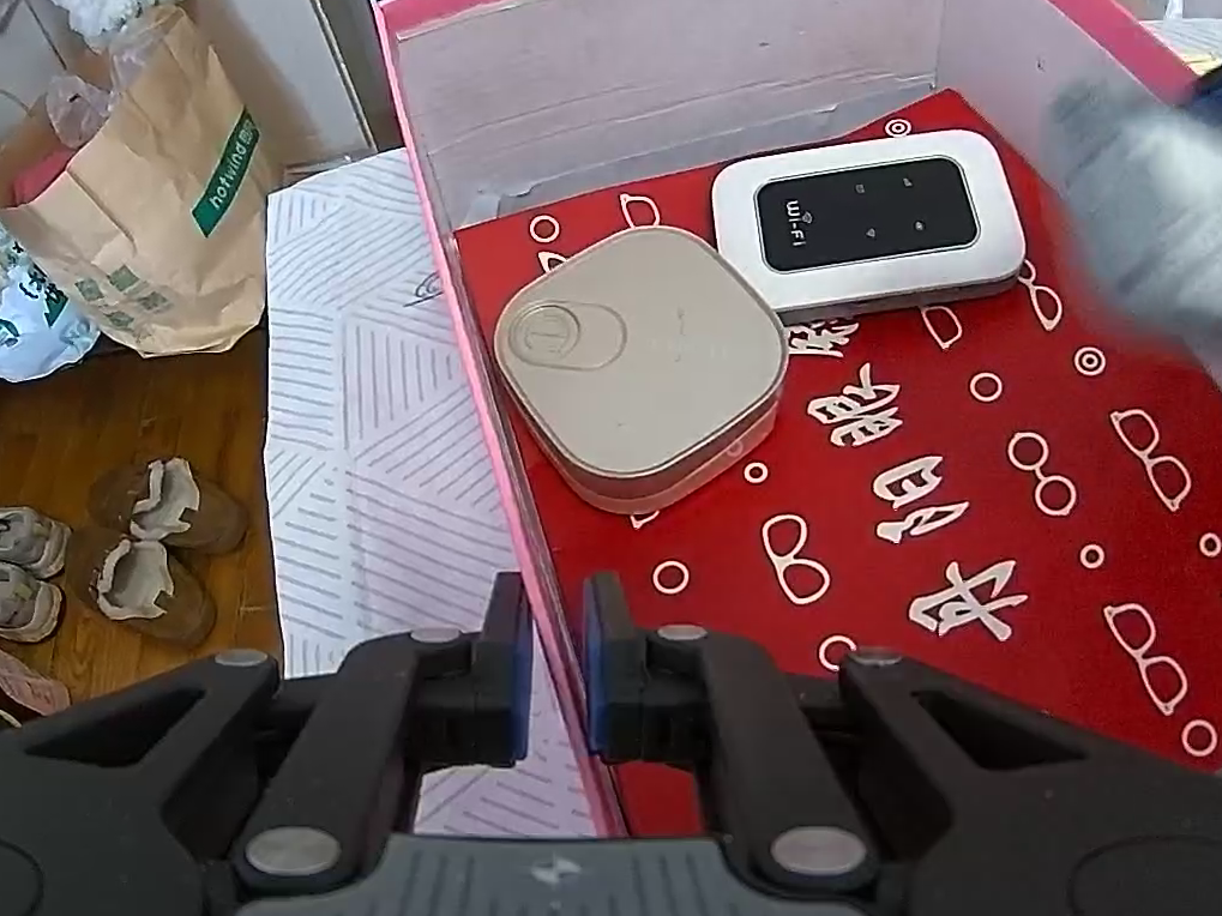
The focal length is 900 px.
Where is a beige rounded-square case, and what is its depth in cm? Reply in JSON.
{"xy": [643, 362], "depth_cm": 24.8}
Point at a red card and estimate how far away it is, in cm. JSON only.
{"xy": [958, 483], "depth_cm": 23.3}
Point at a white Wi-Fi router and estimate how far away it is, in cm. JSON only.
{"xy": [871, 220], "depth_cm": 27.4}
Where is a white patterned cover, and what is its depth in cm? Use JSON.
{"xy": [348, 411], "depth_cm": 27.4}
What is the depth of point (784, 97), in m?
0.305
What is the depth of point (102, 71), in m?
0.899
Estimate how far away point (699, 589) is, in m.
0.236
